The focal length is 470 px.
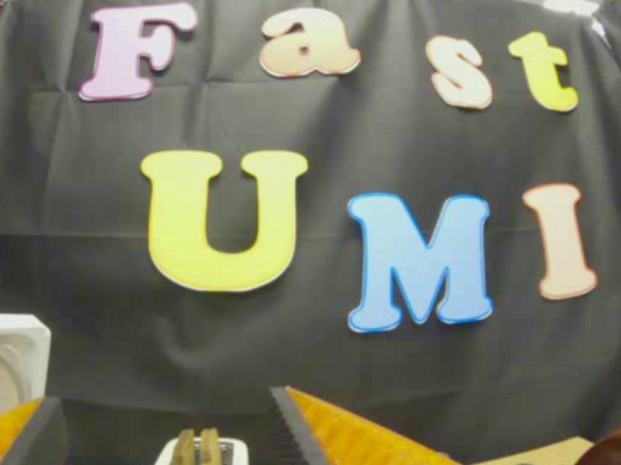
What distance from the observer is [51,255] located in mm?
922

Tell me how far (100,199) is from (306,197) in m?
0.471

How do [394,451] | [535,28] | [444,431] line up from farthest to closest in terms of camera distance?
[535,28]
[444,431]
[394,451]

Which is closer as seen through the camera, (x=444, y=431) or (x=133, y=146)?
(x=444, y=431)

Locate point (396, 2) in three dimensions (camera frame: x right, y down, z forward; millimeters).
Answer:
(291, -711, 1142)

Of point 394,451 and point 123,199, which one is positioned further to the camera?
point 123,199

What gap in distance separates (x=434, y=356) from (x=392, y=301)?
16.7 centimetres

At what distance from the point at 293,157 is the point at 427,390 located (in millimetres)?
654

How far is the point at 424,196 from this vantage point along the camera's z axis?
1020 mm

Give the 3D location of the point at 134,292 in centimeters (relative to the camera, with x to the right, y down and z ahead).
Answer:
(-37.1, 15.4, 93.0)

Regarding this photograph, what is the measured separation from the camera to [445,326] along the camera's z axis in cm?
95.9

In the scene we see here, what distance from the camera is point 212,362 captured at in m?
0.923

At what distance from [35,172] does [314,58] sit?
2.569ft

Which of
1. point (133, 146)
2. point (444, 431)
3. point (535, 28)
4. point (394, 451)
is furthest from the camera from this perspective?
point (535, 28)

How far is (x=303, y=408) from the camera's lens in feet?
0.461

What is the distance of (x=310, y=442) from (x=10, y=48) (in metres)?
1.454

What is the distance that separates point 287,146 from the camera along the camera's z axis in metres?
1.037

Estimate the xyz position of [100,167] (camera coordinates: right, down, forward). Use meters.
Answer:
(-0.490, -0.173, 0.987)

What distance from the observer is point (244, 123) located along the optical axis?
1048mm

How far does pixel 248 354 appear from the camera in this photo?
0.934 metres

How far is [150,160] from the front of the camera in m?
1.001

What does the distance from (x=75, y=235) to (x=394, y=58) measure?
93.0 cm

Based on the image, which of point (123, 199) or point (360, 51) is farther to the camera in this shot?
point (360, 51)
